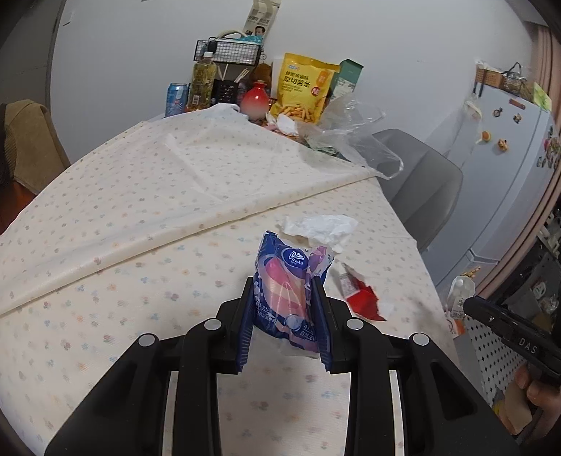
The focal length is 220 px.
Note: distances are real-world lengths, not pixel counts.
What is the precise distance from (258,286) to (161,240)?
0.523 ft

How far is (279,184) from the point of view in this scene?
0.383 metres

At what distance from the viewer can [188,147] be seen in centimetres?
41.8

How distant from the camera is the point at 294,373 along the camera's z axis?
16.0 cm

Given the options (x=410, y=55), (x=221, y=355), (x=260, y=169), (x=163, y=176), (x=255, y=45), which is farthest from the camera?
(x=410, y=55)

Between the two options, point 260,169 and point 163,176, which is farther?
point 260,169

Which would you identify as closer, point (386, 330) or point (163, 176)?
point (386, 330)

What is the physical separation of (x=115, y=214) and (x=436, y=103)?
137.6 cm

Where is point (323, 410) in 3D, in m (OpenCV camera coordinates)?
(0.036, 0.152, 0.137)

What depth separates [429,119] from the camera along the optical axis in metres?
0.901

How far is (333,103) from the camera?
0.475 metres

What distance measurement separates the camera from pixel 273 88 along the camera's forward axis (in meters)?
0.762

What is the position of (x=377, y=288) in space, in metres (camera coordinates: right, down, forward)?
(0.126, 0.078, 0.263)

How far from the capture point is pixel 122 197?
0.257m

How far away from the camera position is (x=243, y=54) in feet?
2.145

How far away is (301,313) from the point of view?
0.332 feet

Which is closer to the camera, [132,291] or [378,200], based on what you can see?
[132,291]

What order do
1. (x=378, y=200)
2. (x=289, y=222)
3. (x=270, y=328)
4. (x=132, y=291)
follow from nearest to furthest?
1. (x=270, y=328)
2. (x=132, y=291)
3. (x=289, y=222)
4. (x=378, y=200)

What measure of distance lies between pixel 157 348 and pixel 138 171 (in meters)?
0.352

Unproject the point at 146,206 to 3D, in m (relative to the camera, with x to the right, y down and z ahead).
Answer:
(-0.179, -0.028, 0.257)

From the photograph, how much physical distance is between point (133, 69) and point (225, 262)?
46.59 inches

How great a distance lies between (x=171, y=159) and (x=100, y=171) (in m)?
0.140

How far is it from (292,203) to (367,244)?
0.454ft
